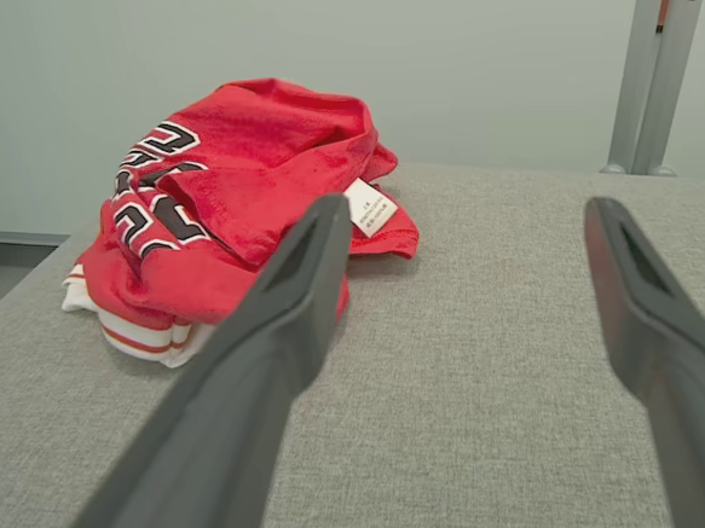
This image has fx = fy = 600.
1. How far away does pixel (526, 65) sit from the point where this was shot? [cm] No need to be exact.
69 centimetres or so.
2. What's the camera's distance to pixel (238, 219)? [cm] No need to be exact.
Estimated at 34 centimetres.
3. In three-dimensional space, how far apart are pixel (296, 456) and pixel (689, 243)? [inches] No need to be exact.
Around 11 inches, point to point.
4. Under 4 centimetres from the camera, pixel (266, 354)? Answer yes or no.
no
